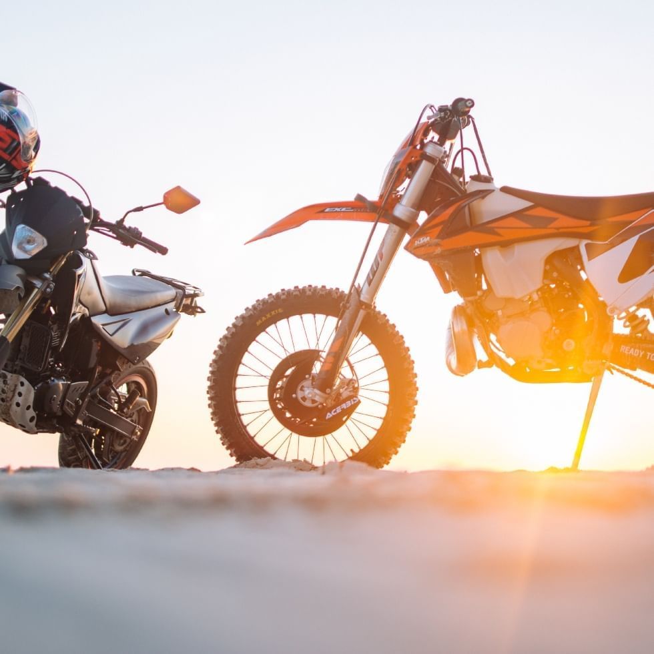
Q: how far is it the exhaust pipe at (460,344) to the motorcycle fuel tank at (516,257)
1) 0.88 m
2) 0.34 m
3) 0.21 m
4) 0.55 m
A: 2
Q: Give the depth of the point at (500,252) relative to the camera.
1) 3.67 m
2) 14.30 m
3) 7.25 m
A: 1
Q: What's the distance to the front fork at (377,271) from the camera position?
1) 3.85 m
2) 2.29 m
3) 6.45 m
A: 1
